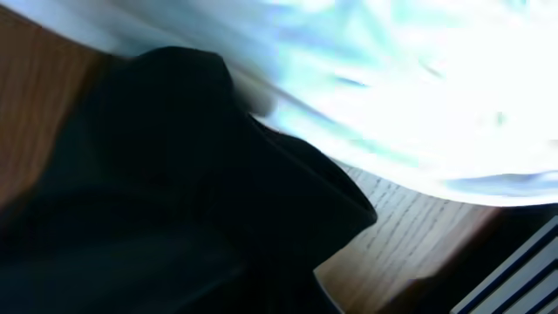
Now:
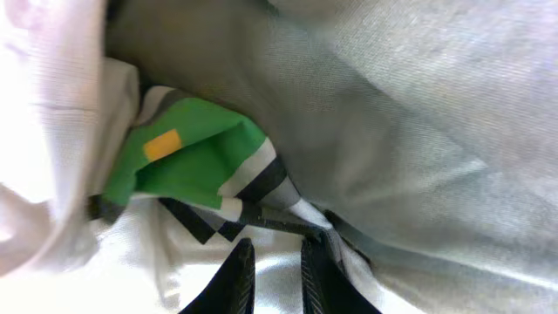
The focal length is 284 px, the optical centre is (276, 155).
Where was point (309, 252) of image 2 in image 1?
on the gripper
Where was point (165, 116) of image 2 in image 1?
out of view
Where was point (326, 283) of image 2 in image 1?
on the gripper
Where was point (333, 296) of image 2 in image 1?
on the gripper
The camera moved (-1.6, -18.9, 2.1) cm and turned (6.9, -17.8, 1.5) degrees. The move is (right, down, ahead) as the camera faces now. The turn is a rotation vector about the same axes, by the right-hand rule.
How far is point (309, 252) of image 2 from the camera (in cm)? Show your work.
Match in image 1: it moves with the camera, so can't triangulate
Depth ≈ 8.1 cm
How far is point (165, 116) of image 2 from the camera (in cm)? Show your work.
Match in image 1: out of view, so can't triangulate
Depth ≈ 9.2 cm
